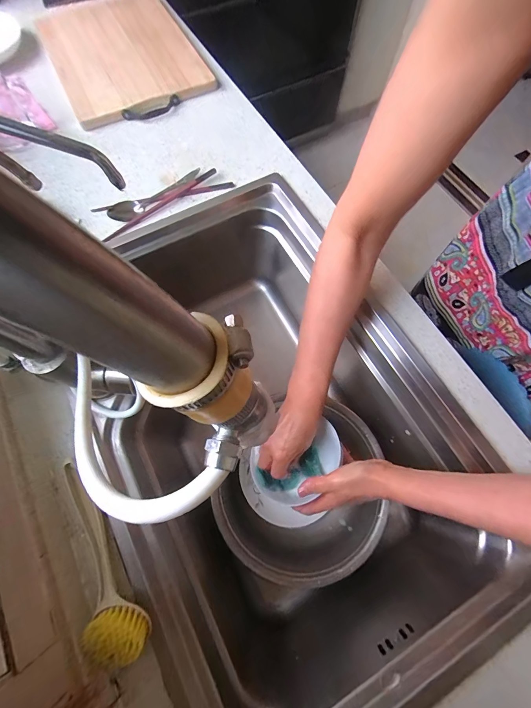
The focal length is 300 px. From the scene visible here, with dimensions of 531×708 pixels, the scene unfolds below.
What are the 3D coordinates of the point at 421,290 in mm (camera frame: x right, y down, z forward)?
(322, -130, 619)

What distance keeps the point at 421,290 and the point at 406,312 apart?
0.23 metres

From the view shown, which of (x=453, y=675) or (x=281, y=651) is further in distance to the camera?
(x=281, y=651)

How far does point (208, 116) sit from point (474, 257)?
1.852 ft

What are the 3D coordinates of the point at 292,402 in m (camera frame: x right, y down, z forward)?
(0.037, 0.067, 0.416)

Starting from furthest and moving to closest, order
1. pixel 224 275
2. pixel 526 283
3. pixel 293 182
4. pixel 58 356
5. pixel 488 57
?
pixel 224 275
pixel 293 182
pixel 526 283
pixel 58 356
pixel 488 57

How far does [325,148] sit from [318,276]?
178.5 centimetres

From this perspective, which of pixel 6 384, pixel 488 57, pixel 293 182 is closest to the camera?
pixel 488 57

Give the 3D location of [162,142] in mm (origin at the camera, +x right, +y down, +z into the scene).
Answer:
(-194, -396, 561)

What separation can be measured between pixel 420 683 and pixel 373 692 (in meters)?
0.05

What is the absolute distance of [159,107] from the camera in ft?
1.93

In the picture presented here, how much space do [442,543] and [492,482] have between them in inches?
7.11

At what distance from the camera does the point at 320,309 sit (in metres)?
0.37

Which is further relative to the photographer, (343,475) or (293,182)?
(293,182)

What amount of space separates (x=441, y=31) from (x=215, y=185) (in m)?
0.40

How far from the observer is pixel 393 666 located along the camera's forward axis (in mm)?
311

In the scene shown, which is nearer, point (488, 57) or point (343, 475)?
point (488, 57)

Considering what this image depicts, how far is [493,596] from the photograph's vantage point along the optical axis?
1.078 ft

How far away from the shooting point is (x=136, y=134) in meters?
0.57

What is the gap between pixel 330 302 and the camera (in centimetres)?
36.9

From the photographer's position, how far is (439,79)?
0.21 meters

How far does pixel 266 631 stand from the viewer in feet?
1.50

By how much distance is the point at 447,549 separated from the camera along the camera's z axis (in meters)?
0.41
